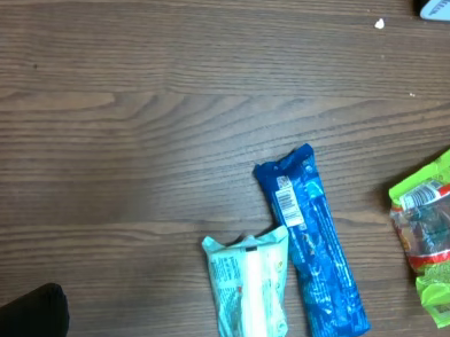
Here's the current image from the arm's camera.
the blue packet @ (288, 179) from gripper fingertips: 0.260 m
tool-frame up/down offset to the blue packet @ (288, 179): 0.087 m down
